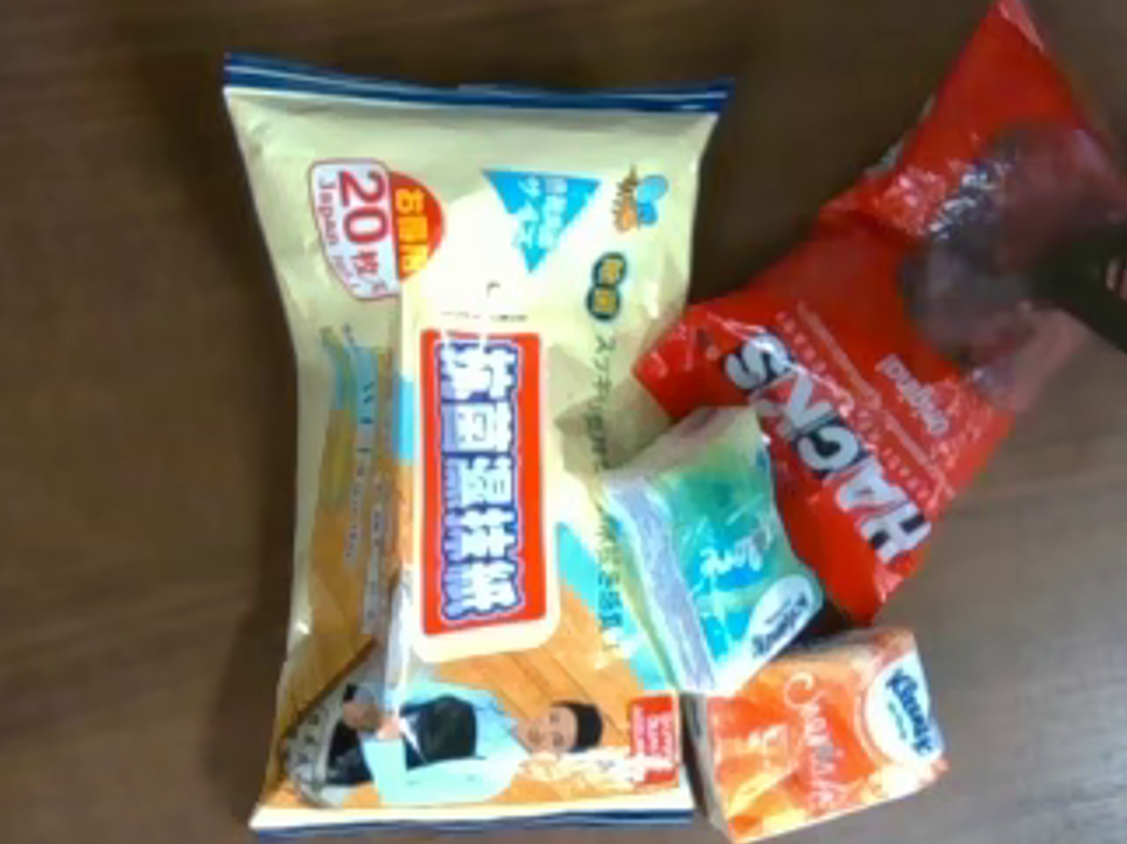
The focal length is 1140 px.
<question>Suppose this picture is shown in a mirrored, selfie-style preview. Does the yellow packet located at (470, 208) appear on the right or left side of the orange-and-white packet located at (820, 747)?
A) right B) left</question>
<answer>A</answer>
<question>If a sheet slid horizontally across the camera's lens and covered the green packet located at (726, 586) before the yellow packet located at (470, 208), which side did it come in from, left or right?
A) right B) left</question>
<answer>A</answer>
